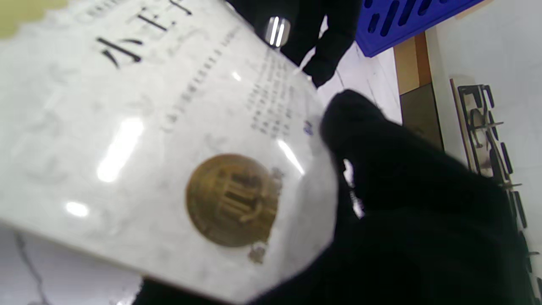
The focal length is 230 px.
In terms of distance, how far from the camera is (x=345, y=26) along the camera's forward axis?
0.164 metres

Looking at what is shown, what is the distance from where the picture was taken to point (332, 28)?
0.167 m

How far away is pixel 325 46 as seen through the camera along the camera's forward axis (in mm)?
169

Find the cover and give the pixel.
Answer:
(148, 127)

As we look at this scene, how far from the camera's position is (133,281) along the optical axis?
0.109m

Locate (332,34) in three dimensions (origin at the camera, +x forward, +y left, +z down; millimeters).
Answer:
(167, -50, -86)

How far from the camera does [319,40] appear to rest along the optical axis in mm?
170

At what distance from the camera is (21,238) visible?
0.087 meters

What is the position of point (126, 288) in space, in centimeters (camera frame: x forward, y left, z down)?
(10.6, 6.4, 6.3)

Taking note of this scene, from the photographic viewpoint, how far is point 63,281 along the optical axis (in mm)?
92
